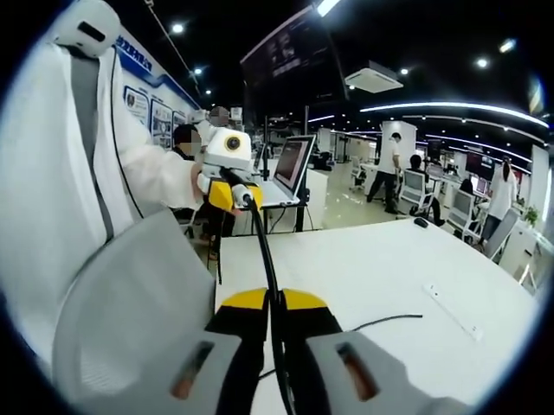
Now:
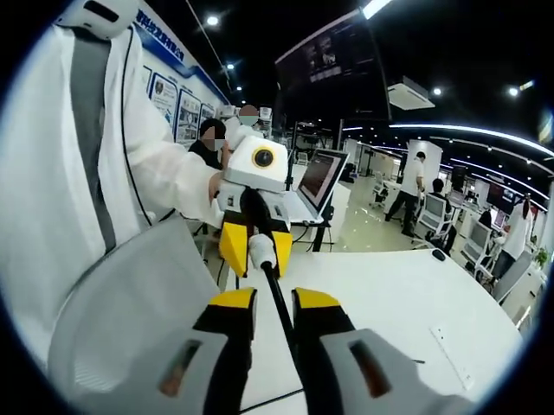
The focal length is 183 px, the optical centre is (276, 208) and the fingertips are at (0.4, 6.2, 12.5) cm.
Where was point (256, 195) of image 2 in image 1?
[230, 173]
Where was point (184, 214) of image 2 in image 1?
[171, 205]
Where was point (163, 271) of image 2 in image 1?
[157, 258]
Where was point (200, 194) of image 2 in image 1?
[183, 185]
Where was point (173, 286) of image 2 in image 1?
[168, 273]
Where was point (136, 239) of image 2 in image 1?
[130, 230]
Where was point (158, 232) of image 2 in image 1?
[150, 223]
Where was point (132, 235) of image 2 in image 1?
[126, 226]
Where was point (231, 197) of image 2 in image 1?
[210, 174]
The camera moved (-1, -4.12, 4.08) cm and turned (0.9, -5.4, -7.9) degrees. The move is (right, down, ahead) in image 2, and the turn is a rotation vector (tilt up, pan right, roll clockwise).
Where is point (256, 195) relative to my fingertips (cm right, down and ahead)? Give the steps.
Same point in image 1: (230, 173)
Lens distortion: too large to triangulate
Estimated depth ≈ 22.9 cm
Right of the camera = (x - centre x) × depth / focal length = (256 - 276) × 22.9 / 183 = -2.5 cm
Down from the camera = (y - centre y) × depth / focal length = (195 - 208) × 22.9 / 183 = -1.6 cm
Offset = (right, down, depth) - fingertips = (-2.5, -1.6, 22.9) - (0.4, 6.2, 12.5) = (-2.9, -7.8, 10.4) cm
Between the fingers? no
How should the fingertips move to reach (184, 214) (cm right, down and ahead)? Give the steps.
Same point in image 1: (171, 205)
Lens distortion: too large to triangulate
Estimated depth ≈ 31.9 cm
Right of the camera ≈ -17.7 cm
Down from the camera ≈ 1.3 cm
Offset = (right, down, depth) - fingertips = (-17.7, 1.3, 31.9) - (0.4, 6.2, 12.5) = (-18.1, -4.9, 19.4) cm
Between the fingers? no
